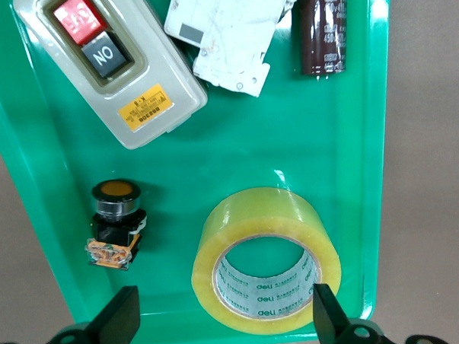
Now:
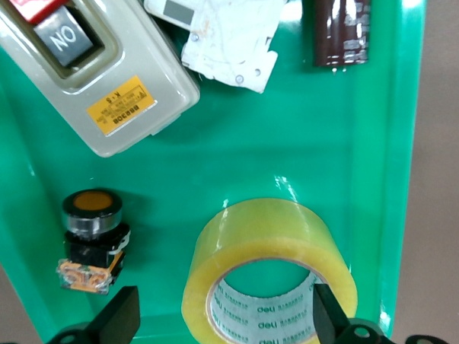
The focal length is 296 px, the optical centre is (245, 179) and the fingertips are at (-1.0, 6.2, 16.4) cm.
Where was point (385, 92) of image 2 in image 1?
[360, 96]
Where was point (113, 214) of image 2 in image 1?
[133, 199]
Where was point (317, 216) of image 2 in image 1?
[307, 202]
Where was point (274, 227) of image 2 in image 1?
[269, 209]
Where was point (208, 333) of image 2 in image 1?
[214, 302]
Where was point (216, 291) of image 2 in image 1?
[221, 268]
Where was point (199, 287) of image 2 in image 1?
[206, 260]
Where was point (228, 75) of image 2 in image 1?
[231, 83]
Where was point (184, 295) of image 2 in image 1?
[194, 268]
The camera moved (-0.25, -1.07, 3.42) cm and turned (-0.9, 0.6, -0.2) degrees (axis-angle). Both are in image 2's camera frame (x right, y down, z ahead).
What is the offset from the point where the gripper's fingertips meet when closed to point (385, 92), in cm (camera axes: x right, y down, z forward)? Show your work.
Same point in image 1: (360, 96)
Lens distortion: small
With the camera's turn undone = (360, 96) rotated by (0.9, -0.6, 0.2) degrees = (357, 92)
Parallax in x = 357 − 385 = -28 px
Pixels from centre = 357 − 245 = 112 px
Depth = (focal length × move right − pixels from centre × move ahead) ÷ parallax = (296 × (-0.25) − 112 × 3.42) ÷ (-28) = (-74 − 383.04) ÷ (-28) = -457.04 ÷ (-28) = 16.3 cm
Right of the camera = (x − centre x) × depth ÷ focal length = (385 − 245) × 16.3 ÷ 296 = 7.7 cm
Down from the camera = (y − centre y) × depth ÷ focal length = (92 − 179) × 16.3 ÷ 296 = -4.8 cm
Offset = (right, down, depth) − fingertips = (7.7, -4.8, 16.3) − (-1.0, 6.2, 16.4) = (8.7, -11.0, -0.1) cm
Between the fingers? no
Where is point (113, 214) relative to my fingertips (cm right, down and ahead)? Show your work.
Same point in image 1: (133, 199)
Lens distortion: small
With the camera's turn undone = (133, 199) rotated by (0.9, -0.6, 0.2) degrees = (129, 194)
Parallax in y = 194 − 214 = -20 px
Pixels from centre = 194 − 179 = 15 px
Depth = (focal length × move down − pixels from centre × move ahead) ÷ parallax = (296 × (-1.07) − 15 × 3.42) ÷ (-20) = (-316.72 − 51.3) ÷ (-20) = -368.02 ÷ (-20) = 18.4 cm
Right of the camera = (x − centre x) × depth ÷ focal length = (113 − 245) × 18.4 ÷ 296 = -8.2 cm
Down from the camera = (y − centre y) × depth ÷ focal length = (214 − 179) × 18.4 ÷ 296 = 2.2 cm
Offset = (right, down, depth) − fingertips = (-8.2, 2.2, 18.4) − (-1.0, 6.2, 16.4) = (-7.2, -4.0, 2.0) cm
Between the fingers? no
